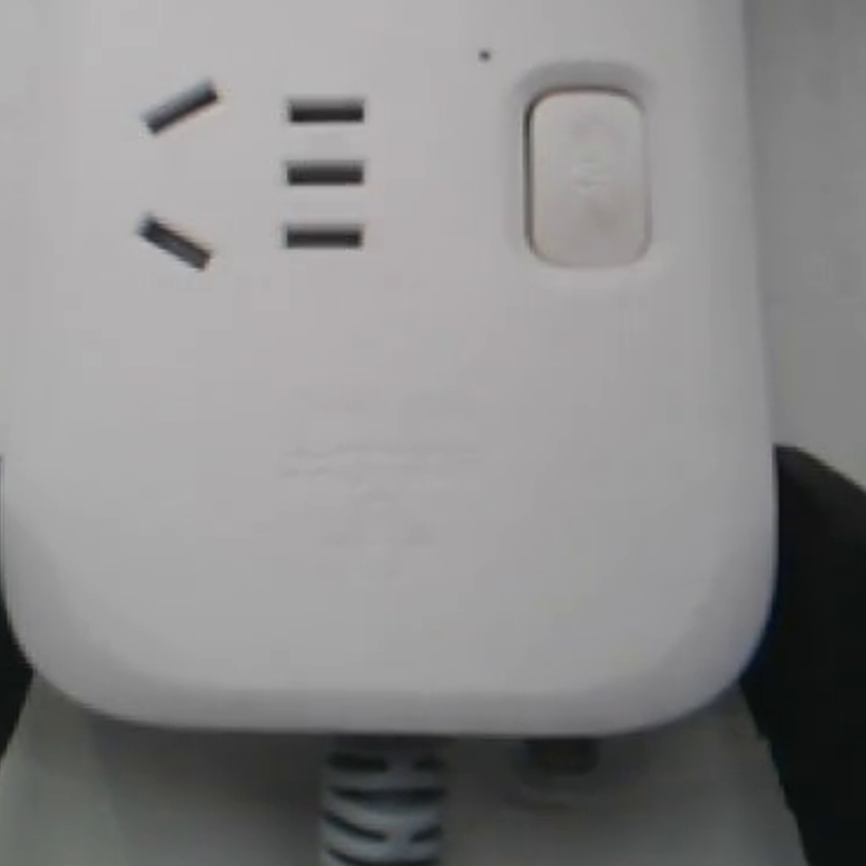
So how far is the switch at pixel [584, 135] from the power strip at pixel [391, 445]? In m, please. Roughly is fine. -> 0.03 m.
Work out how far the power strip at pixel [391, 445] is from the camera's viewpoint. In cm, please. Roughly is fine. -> 10 cm.
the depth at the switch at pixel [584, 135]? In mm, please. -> 111 mm.
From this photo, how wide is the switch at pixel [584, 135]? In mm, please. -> 11 mm.
